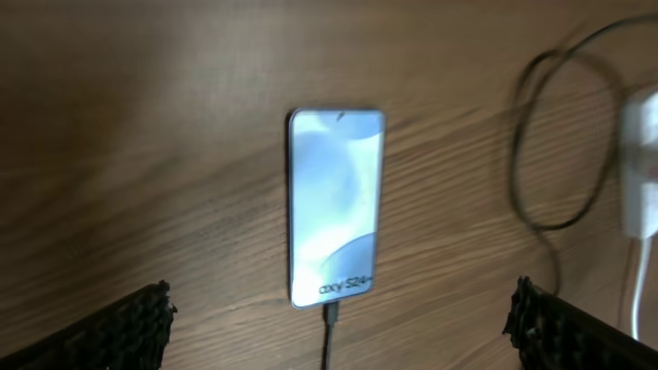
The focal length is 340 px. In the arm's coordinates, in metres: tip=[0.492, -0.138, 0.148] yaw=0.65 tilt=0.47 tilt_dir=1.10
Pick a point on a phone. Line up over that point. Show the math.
Phone: at (334, 135)
Where the gripper would land: (235, 181)
Gap right in the picture ≈ 0.070 m
Gap up in the picture ≈ 0.031 m
Picture right, in the arm's axes = (cos(yaw), sin(yaw)) = (cos(0.65), sin(0.65)) = (0.796, 0.605)
Picture up, in the arm's axes = (-sin(yaw), cos(yaw)) = (-0.605, 0.796)
Move = gap right × picture right + gap up × picture up = 0.070 × (0.796, 0.605) + 0.031 × (-0.605, 0.796) = (0.037, 0.067) m
Target = tip + move = (0.492, -0.138) + (0.037, 0.067) = (0.529, -0.071) m
Distance to move = √(0.037² + 0.067²) = 0.077 m
Lined up before the move (within 0.02 m)? 0.077 ≥ 0.02, so no
